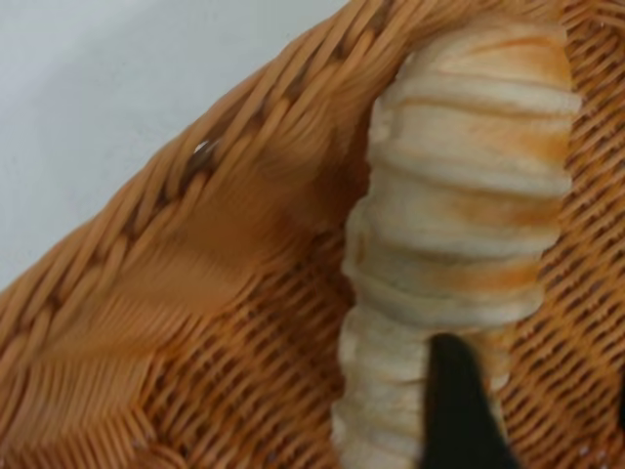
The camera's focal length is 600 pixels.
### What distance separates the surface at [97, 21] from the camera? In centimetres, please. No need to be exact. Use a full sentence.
The distance from the camera to the surface at [97, 21] is 22 centimetres.

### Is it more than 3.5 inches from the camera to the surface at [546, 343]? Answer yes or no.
Yes

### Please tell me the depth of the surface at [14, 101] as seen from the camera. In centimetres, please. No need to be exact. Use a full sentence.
The z-distance from the camera to the surface at [14, 101] is 21 centimetres.

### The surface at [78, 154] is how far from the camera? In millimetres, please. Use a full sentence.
The surface at [78, 154] has a depth from the camera of 215 millimetres.

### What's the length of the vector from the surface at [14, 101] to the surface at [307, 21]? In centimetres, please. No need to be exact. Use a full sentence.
Measured point to point, the surface at [14, 101] and the surface at [307, 21] are 11 centimetres apart.

